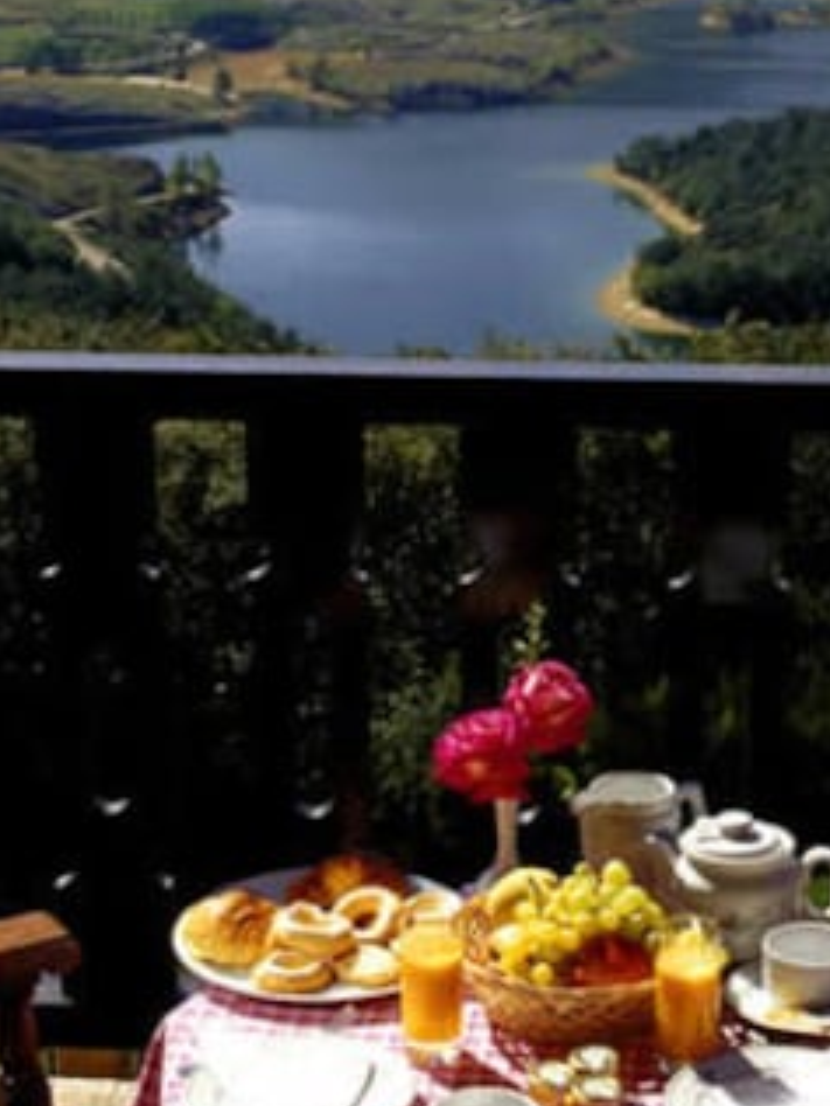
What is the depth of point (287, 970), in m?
2.014
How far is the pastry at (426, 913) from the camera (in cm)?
209.6
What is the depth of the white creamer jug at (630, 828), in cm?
203.9
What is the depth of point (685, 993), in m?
1.863
